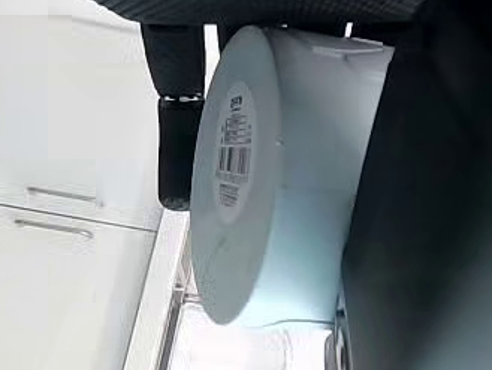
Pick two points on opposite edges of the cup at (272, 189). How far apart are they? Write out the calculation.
True size ≈ 5.5 cm
Opposite edges: (242, 325), (308, 34)
Apparent size = √((308 − 242)² + (325 − 34)²) = 298 px
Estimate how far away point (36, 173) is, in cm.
81.6
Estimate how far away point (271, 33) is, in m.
0.082
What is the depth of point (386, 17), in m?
0.095
